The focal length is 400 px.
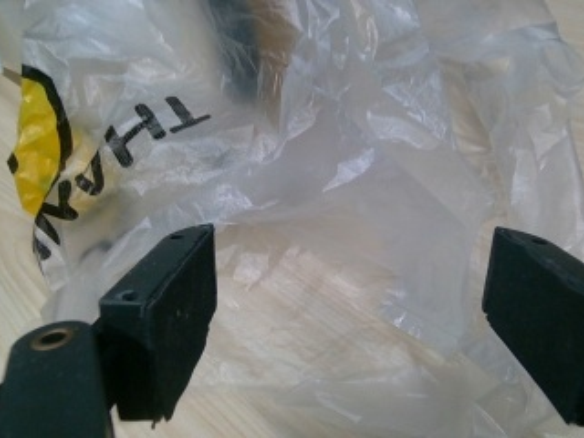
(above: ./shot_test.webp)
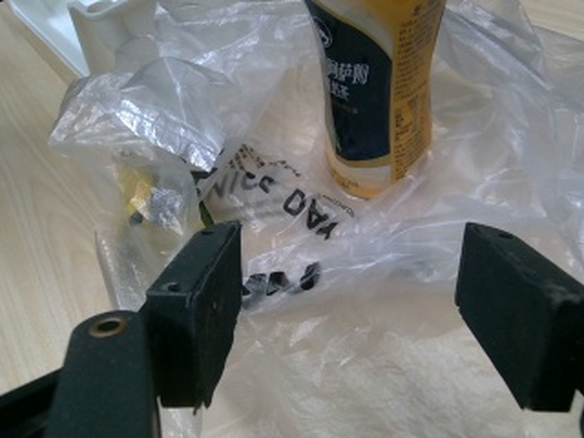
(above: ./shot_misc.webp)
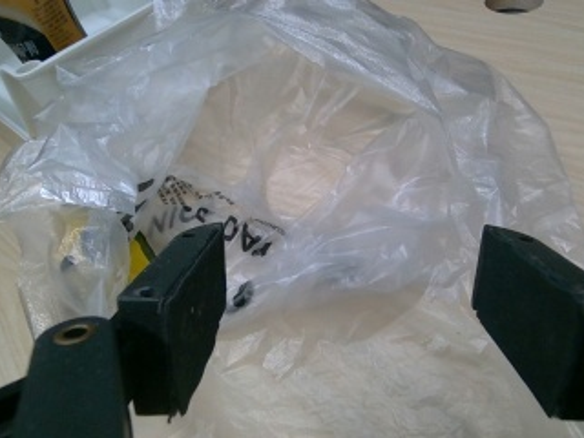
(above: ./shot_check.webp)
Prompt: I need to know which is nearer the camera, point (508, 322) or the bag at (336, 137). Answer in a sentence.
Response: Point (508, 322) is closer.

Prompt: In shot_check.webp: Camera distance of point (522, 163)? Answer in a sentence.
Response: The camera is 19.9 cm from point (522, 163).

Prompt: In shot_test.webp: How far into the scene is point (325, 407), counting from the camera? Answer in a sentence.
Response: I'd estimate 15.9 cm.

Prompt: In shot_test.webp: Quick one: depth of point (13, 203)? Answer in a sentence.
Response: The camera is 26.0 cm from point (13, 203).

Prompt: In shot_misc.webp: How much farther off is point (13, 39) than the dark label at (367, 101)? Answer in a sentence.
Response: Point (13, 39) sits 25.8 cm further back.

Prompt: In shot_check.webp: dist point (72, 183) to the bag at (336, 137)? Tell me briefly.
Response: Looks like 16.5 cm.

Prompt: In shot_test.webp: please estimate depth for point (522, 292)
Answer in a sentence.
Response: That's 8.1 cm.

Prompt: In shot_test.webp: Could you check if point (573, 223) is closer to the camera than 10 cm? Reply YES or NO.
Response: NO.

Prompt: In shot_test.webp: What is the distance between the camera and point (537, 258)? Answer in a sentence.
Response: The depth is 7.7 cm.

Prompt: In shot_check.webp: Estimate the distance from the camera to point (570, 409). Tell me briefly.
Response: Depth: 6.9 cm.

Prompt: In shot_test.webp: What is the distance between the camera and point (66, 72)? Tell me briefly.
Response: Depth: 20.3 cm.

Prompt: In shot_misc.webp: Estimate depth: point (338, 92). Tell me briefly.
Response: Looks like 17.6 cm.

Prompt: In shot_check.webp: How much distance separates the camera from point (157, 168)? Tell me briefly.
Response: Estimated at 21.4 cm.

